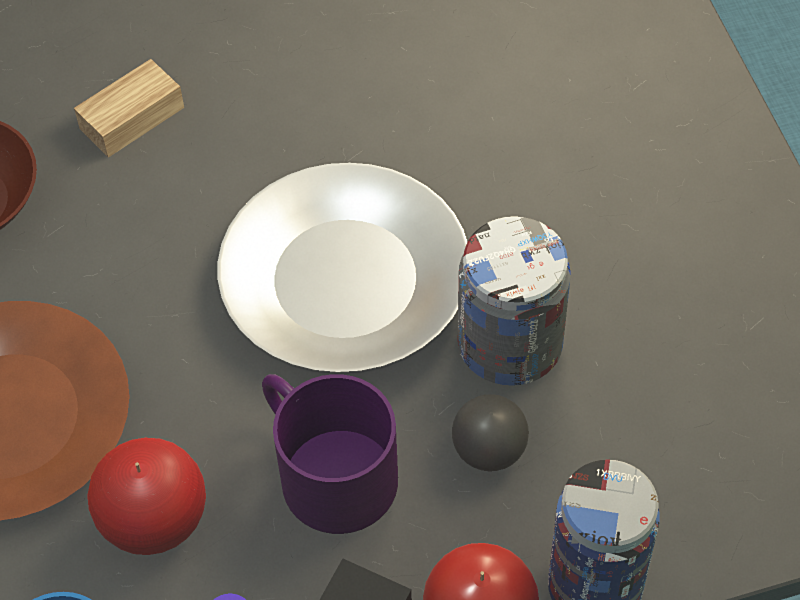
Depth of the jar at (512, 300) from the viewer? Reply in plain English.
Depth: 1.24 m.
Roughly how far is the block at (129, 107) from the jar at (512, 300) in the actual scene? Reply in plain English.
Straight line: 0.41 m.
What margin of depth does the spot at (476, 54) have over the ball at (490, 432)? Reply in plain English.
About 0.27 m.
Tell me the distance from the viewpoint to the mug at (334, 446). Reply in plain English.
1.31 m, roughly.
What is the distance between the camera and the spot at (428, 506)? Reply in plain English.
Depth: 1.29 m.
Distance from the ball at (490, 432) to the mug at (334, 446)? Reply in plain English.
Close to 0.13 m.
